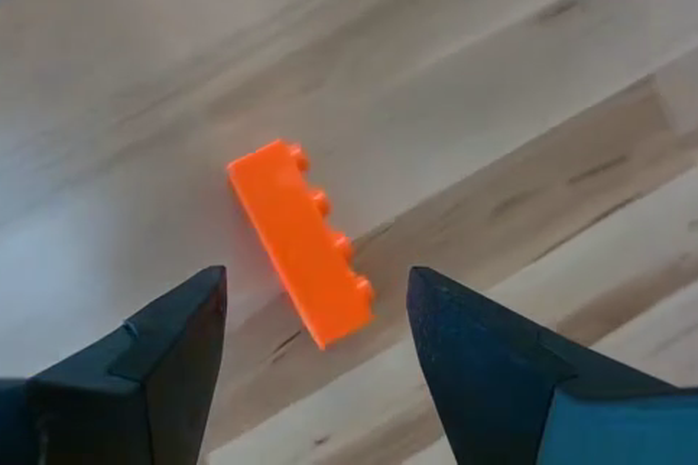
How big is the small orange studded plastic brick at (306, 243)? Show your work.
Actual size ≈ 6.4 cm
Edges: (257, 149), (353, 333)
Apparent size = √((353 − 257)² + (333 − 149)²) = 208 px
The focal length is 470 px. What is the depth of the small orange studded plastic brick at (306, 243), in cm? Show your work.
Depth = focal length × actual size / apparent size = 470 × 6.4 / 208 = 14.5 cm
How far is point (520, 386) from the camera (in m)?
0.067
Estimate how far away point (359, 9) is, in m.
0.173
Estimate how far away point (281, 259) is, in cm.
14.5
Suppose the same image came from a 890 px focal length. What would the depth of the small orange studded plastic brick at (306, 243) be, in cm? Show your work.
Depth = focal length × actual size / apparent size = 890 × 6.4 / 208 = 27.4 cm
